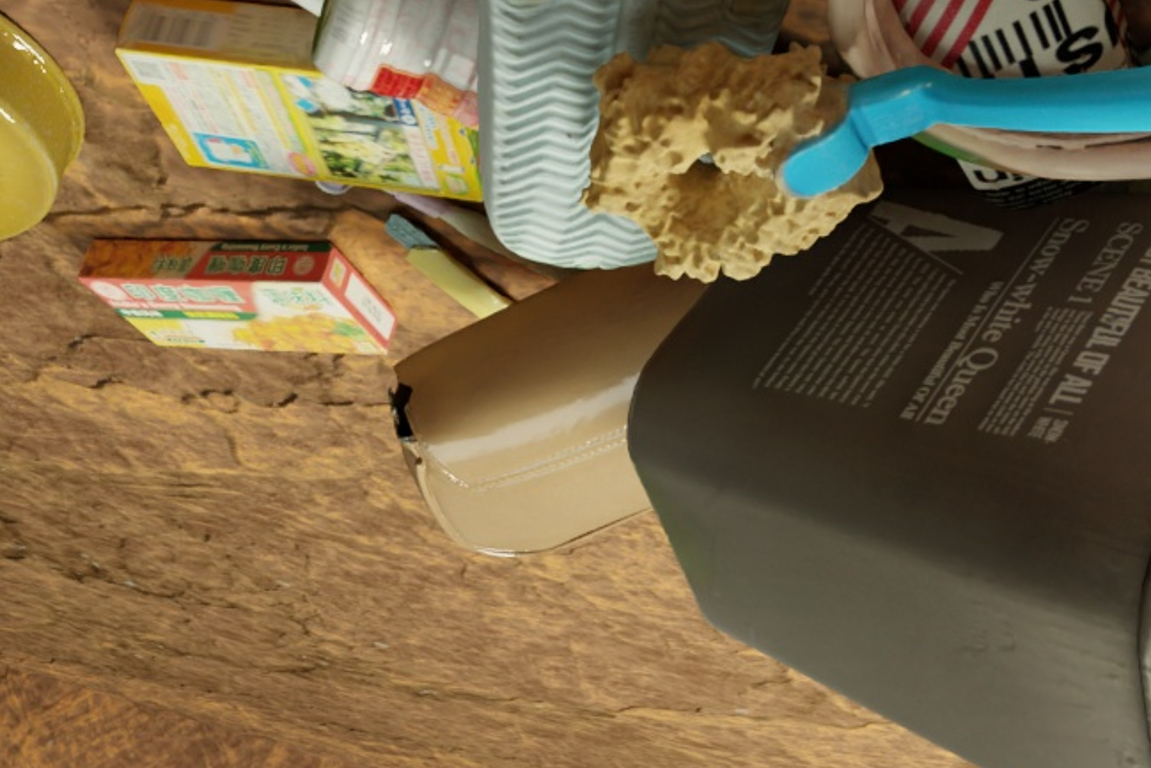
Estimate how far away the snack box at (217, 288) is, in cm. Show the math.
Opposite edges: (85, 288), (384, 300)
Physical span ≈ 16.1 cm
Span in pixels = √((384 − 85)² + (300 − 288)²) = 299 px
Focal length ≈ 1630 px
Distance from the camera = focal length × physical span ÷ span in pixels = 1630 × 16.1 ÷ 299 = 87.8 cm
